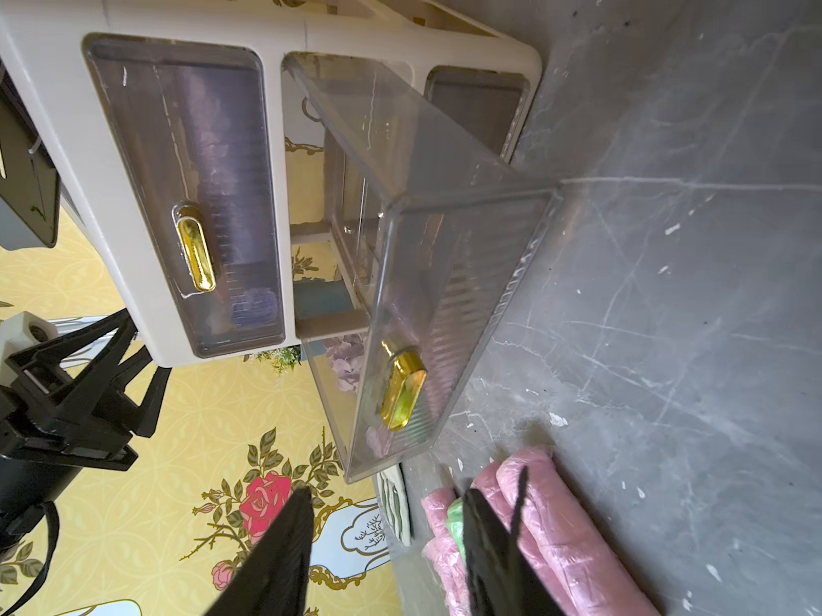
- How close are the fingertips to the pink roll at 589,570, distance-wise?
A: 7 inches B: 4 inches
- A
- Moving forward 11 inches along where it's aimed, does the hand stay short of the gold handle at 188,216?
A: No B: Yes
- A
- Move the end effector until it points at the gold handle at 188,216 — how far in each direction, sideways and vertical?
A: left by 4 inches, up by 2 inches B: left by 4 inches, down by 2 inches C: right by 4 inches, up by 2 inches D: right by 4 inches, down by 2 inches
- A
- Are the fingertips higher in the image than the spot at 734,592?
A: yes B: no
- A
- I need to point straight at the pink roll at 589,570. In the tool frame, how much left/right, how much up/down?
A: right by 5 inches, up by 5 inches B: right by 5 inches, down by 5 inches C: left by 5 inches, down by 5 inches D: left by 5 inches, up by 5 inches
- B
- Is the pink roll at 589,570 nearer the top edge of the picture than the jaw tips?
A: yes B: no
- B
